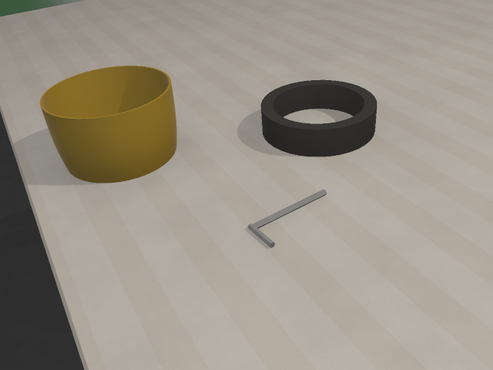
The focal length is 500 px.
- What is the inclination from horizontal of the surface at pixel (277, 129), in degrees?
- 90°
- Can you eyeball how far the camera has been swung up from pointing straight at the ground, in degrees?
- 56°
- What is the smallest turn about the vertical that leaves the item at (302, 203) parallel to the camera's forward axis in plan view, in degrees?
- 59°
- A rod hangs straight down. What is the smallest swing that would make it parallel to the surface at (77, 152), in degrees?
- 3°
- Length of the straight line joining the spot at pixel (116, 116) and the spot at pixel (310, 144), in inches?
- 6 inches
